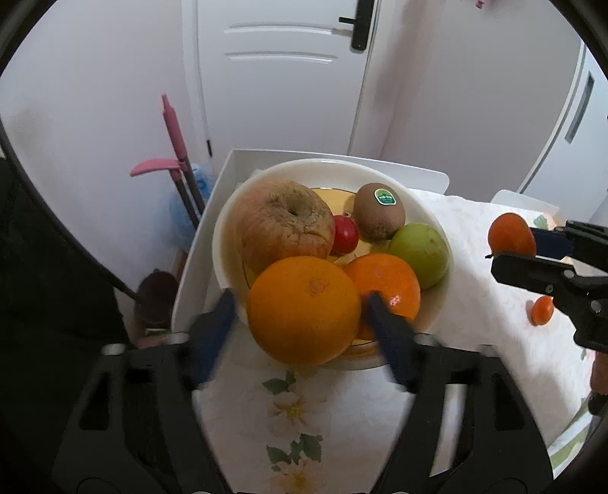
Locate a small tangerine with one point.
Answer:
(542,311)

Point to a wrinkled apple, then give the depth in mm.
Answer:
[285, 224], 134 mm

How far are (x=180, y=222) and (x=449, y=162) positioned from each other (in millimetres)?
913

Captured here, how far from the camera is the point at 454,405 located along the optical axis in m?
0.121

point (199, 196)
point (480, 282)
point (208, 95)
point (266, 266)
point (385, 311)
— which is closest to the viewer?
point (385, 311)

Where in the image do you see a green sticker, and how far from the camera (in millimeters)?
(385,197), 194 millimeters

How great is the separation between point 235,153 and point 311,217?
13.4 centimetres

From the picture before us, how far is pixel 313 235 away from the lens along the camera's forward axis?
138mm

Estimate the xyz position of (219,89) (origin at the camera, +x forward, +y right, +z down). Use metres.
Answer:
(0.860, -0.371, -0.647)

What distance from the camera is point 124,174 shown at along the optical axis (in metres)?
0.533

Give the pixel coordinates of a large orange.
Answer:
(304, 310)

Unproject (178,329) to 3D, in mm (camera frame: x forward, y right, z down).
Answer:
(124, -78, 60)

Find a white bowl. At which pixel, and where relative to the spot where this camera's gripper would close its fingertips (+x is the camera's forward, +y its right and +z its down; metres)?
(440, 299), offset (0.022, 0.105, 0.015)

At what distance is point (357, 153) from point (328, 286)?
1.195 m

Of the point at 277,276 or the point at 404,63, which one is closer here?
the point at 277,276

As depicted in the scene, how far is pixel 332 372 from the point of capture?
14.2cm

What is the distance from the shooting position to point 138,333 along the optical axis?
1.831 feet

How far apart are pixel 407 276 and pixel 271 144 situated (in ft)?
3.690

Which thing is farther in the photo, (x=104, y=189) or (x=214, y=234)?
(x=104, y=189)

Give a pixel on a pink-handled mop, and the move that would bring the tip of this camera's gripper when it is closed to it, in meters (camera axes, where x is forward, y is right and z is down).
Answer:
(173, 129), offset (0.151, -0.190, -0.189)

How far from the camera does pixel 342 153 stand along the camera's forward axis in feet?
3.854

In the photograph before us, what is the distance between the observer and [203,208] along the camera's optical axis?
445mm

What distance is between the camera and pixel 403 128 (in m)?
0.899
